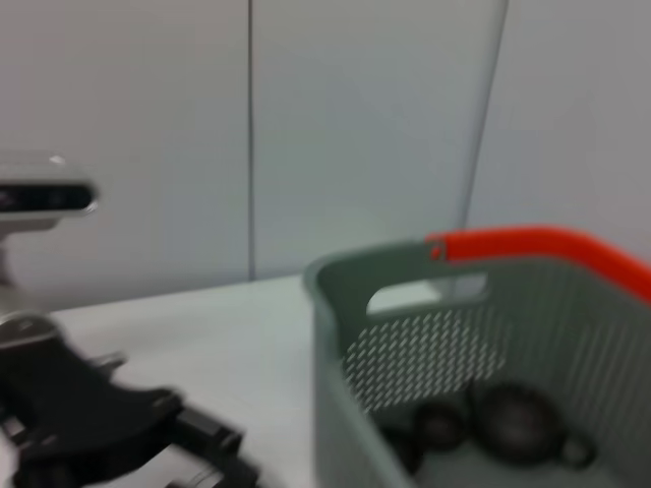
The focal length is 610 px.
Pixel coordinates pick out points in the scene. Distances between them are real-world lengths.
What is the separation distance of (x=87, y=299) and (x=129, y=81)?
0.27 m

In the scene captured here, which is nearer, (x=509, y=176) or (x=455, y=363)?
(x=455, y=363)

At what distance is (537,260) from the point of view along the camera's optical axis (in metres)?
0.55

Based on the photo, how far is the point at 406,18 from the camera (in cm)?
69.7

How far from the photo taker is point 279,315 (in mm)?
692

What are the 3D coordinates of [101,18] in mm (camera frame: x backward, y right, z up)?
(-602, -223, 221)

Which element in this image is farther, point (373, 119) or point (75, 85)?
point (373, 119)

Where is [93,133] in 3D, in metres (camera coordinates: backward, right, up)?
(-0.652, -0.250, 0.120)

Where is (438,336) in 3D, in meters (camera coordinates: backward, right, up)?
(-0.545, 0.095, -0.078)

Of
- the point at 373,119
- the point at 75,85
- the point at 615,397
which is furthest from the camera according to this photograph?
the point at 373,119

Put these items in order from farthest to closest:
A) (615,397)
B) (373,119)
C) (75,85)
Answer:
(373,119) → (75,85) → (615,397)

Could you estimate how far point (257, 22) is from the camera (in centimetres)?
64.9

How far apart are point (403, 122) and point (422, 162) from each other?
0.06 m

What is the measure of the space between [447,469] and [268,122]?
0.41 meters

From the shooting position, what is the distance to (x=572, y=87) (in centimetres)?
66.0

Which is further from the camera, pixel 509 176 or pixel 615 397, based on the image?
pixel 509 176

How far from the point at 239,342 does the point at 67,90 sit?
308 mm

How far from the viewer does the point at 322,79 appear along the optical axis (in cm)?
70.1

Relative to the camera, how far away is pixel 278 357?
627 millimetres

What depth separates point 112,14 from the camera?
0.60m

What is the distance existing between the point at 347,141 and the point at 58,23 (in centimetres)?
33.0

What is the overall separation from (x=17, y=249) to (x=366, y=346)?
1.400 ft

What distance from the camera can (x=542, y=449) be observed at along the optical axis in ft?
1.74
